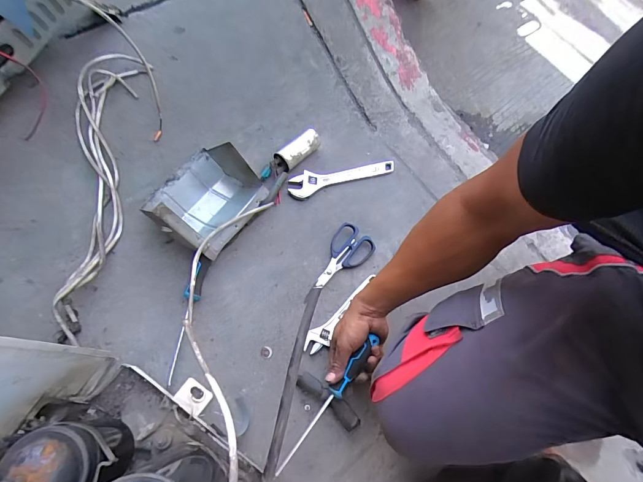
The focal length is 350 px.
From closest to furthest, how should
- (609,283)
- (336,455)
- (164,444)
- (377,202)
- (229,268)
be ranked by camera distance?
(609,283) < (164,444) < (336,455) < (229,268) < (377,202)

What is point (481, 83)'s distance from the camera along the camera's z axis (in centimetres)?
106.0

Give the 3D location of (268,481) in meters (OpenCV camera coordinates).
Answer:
(-0.048, 0.217, 0.312)

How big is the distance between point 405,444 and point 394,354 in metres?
0.10

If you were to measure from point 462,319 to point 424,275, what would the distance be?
0.290 feet

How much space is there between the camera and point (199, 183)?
0.70 meters

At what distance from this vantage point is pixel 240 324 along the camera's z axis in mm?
618

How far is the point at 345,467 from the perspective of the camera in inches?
21.74

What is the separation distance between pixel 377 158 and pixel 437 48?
1.896 ft

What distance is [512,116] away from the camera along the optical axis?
40.41 inches

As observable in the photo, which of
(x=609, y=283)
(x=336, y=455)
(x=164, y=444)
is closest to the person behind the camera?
(x=609, y=283)

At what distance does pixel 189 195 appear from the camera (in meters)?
0.68

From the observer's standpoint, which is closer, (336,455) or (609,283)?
(609,283)

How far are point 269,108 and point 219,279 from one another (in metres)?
0.40

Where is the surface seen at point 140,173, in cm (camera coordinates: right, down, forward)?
(-36.2, -13.5, 69.4)

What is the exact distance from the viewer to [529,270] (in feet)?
1.40

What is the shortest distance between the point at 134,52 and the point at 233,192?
32.9 centimetres

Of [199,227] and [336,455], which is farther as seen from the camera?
[199,227]

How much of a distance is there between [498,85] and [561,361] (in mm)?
979

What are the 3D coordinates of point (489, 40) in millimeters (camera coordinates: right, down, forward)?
(545, -652, 1125)

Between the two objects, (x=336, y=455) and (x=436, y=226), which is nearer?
(x=436, y=226)

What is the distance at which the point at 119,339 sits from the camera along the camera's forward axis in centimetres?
58.8

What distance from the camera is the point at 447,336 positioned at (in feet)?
1.29
